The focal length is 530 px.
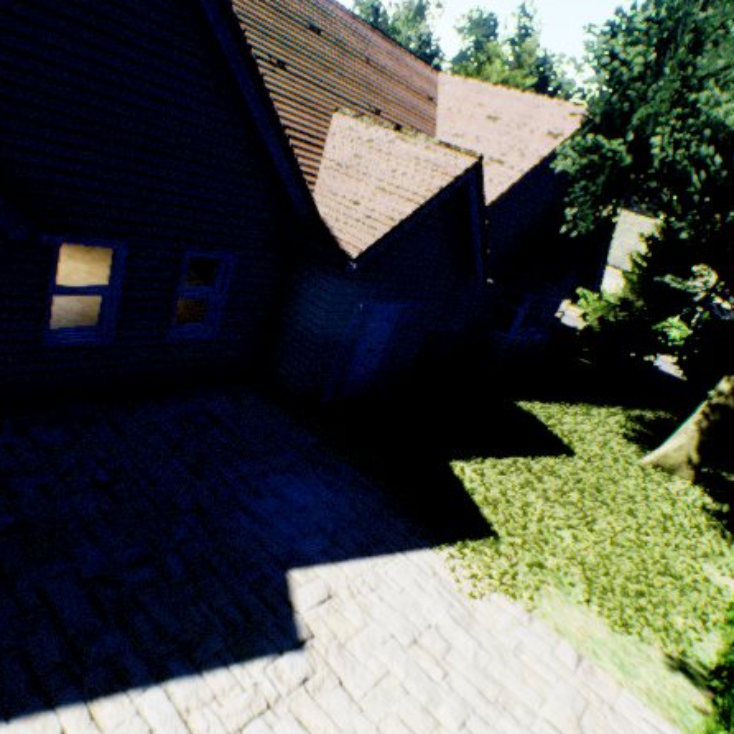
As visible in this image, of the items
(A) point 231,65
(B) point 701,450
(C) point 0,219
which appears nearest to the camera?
(C) point 0,219

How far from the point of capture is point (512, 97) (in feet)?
55.6

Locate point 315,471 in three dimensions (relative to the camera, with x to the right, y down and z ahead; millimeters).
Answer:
(-887, 1745, 8578)

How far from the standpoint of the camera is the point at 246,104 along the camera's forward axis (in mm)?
7460

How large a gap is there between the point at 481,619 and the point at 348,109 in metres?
10.9

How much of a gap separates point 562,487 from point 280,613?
25.3 feet

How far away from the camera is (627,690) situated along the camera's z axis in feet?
22.2

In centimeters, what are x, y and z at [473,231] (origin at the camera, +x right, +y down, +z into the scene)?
(214, -278, 1137)

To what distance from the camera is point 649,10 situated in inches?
475

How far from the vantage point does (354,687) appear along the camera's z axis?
527cm

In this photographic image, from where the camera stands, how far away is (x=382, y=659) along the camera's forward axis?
5.72 m

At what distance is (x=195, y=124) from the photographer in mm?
7372

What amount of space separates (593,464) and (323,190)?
9.18 m

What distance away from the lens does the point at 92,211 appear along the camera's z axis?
6.82m

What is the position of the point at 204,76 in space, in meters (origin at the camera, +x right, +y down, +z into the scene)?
(-2.22, -3.90, 7.17)

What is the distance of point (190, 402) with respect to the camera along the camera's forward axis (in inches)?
357

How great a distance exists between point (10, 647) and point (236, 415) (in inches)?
209

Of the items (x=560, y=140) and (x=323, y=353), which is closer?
(x=323, y=353)

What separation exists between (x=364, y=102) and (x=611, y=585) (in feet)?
38.1

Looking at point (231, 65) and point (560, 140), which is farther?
point (560, 140)

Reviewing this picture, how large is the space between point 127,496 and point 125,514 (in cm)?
34

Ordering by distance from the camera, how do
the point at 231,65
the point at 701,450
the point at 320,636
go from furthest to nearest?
the point at 701,450 > the point at 231,65 > the point at 320,636

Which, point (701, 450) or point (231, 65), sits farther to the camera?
point (701, 450)
